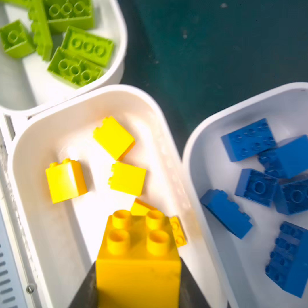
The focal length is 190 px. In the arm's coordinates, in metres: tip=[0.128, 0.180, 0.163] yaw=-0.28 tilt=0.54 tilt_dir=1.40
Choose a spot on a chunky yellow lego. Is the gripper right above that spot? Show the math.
Chunky yellow lego: at (138, 268)
Spot straight below the gripper: (131, 271)
Offset right in the image ≈ 0.004 m
Offset up in the image ≈ 0.011 m
Image right, in the arm's axes = (cos(yaw), sin(yaw)) = (cos(-0.28), sin(-0.28)) = (0.961, -0.276)
Image up, in the arm's axes = (-sin(yaw), cos(yaw)) = (0.276, 0.961)
Move = offset right × image right + offset up × image up = 0.004 × (0.961, -0.276) + 0.011 × (0.276, 0.961) = (0.007, 0.009) m
Target = tip + move = (0.128, 0.180) + (0.007, 0.009) = (0.135, 0.189) m
Length of the move = √(0.007² + 0.009²) = 0.011 m
Lined up (within 0.02 m)? 0.011 < 0.02, so yes
